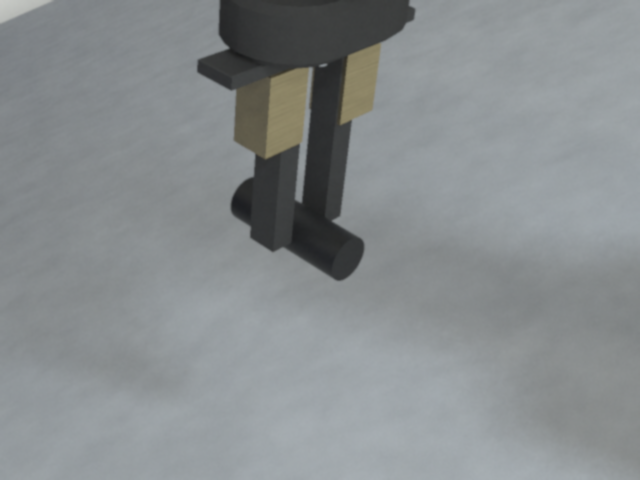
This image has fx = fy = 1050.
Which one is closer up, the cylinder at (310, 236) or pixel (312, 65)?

Pixel (312, 65).

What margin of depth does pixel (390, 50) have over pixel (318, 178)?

93.8 cm.

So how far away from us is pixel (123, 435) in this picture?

74.8 cm.

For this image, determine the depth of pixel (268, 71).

39.3 cm.

